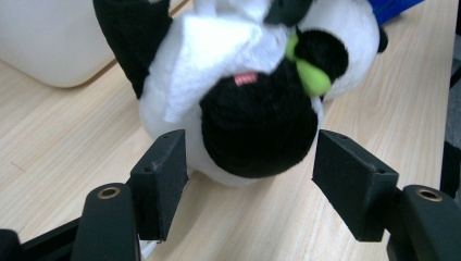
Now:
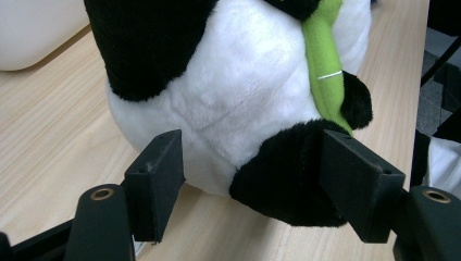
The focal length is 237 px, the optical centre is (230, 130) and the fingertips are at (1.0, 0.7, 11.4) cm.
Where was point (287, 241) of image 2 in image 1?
[313, 248]
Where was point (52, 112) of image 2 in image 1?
[100, 123]
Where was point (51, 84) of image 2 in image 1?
[99, 98]
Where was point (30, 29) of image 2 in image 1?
[85, 52]
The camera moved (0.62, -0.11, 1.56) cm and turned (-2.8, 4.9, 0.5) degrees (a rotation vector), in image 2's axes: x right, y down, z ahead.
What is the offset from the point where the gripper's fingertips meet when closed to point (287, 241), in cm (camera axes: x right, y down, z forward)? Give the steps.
In image 1: (313, 248)
Lens distortion: small, but the point shifts too little to triangulate reliably
Depth by eye ≈ 16.9 cm
Right of the camera = (x - centre x) · depth / focal length = (287 - 230) · 16.9 / 237 = 4.1 cm
Down from the camera = (y - centre y) · depth / focal length = (241 - 130) · 16.9 / 237 = 7.9 cm
From the fingertips = (right, down, depth) - fingertips = (4.1, 7.9, 16.9) - (1.0, 0.7, 11.4) = (3.1, 7.2, 5.5) cm
Is that point where the fingertips would close? no
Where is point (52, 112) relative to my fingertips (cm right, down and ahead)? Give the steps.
In image 1: (100, 123)
Lens distortion: small
Without the rotation = (100, 123) rotated by (2.8, -4.9, -0.5) degrees = (72, 112)
Disparity in x = 72 - 52 = 20 px
Pixels from centre = 72 - 230 = -158 px
Depth = (focal length · move right - pixels from centre · move ahead) / disparity = (237 · 0.62 - (-158) · 1.56) / 20 = (146.94 - (-246.48)) / 20 = 393.42 / 20 = 19.7 cm
Right of the camera ≈ -15.0 cm
Down from the camera ≈ -1.5 cm
From the fingertips = (right, down, depth) - fingertips = (-15.0, -1.5, 19.7) - (1.0, 0.7, 11.4) = (-16.0, -2.2, 8.3) cm
Is that point where the fingertips would close? no
